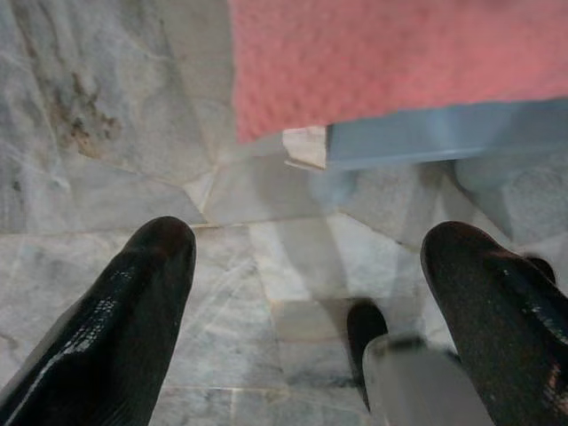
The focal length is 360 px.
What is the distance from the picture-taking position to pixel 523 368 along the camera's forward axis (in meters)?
0.06

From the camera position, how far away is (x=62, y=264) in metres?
0.77

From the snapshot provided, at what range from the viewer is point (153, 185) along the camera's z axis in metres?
0.74

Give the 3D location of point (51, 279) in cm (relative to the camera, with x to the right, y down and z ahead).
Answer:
(-50.8, 14.4, 77.3)

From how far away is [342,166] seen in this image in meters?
0.39

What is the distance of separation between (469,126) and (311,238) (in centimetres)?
36.7

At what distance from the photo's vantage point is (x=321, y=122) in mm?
347

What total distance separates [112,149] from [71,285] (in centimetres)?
30.2

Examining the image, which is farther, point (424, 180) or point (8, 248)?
point (8, 248)

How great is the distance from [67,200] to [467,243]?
859 millimetres

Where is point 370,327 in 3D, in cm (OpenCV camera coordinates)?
(13.8, 19.3, 60.3)

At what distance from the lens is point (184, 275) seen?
93 millimetres

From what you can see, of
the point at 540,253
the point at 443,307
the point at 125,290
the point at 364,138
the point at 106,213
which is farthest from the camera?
the point at 106,213

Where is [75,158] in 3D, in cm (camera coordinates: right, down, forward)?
(-45.5, -11.5, 77.2)

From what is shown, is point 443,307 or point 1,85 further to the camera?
point 1,85

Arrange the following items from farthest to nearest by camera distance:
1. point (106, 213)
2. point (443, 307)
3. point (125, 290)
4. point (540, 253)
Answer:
point (106, 213), point (540, 253), point (443, 307), point (125, 290)

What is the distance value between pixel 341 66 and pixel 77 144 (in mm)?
672

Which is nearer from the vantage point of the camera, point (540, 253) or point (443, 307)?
point (443, 307)

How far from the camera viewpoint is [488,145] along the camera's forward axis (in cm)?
36.5

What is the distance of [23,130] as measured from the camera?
0.80 m

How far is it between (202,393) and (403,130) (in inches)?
24.18

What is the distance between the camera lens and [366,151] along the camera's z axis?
38.2 cm

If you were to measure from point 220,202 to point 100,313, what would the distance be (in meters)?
0.66
